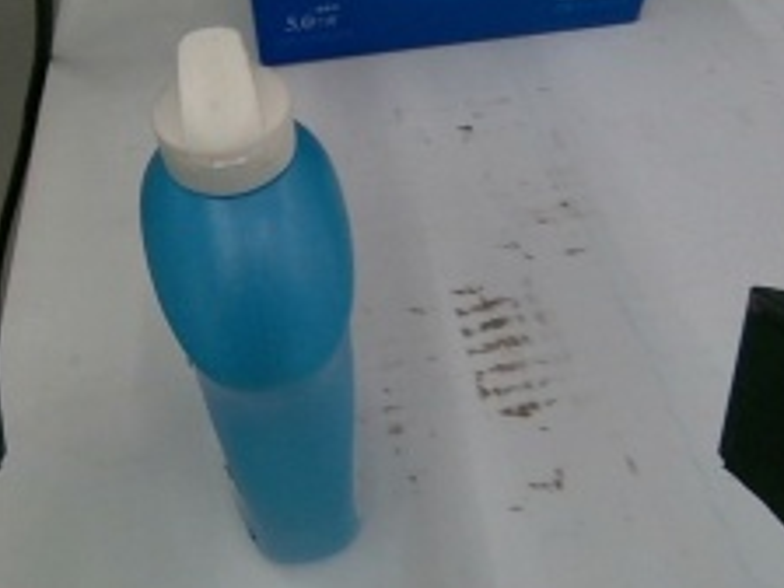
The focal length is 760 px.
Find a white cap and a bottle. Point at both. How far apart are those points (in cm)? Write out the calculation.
White cap: at (225, 127), depth ≈ 16.6 cm
Bottle: at (246, 232), depth ≈ 17.6 cm
Gap across the image ≈ 2.3 cm
Depth gap = 17.6 - 16.6 = 1.0 cm
Total distance = √(gap across the image² + depth gap²) = √(2.3² + 1.0²) = 2.5 cm
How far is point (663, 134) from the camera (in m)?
0.422
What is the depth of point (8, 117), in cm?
149.4
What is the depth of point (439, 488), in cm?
30.8
